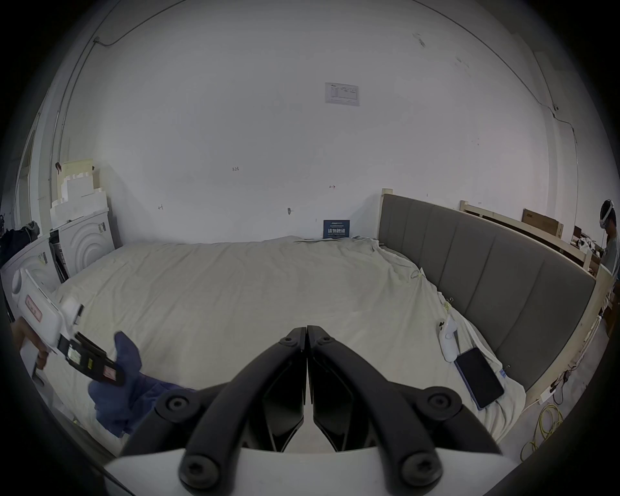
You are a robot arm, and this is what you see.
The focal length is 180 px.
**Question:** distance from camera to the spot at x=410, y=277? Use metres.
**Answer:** 0.642m

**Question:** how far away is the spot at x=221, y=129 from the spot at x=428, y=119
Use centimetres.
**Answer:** 145.7cm

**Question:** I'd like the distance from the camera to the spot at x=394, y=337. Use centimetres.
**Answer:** 40.5cm

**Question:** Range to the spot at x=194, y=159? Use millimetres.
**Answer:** 970mm

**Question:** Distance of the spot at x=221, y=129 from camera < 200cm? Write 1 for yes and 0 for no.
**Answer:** 1

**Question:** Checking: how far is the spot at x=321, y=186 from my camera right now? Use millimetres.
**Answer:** 1116mm

